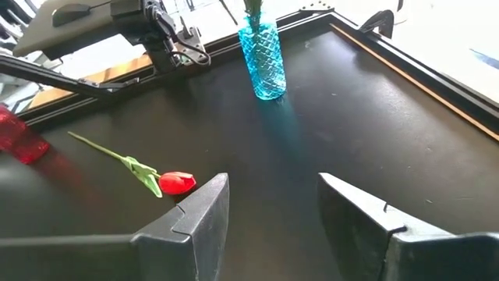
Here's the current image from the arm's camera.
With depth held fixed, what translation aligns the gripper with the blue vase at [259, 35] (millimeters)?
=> left by 5, up by 69
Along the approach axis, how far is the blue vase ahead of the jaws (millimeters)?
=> 287
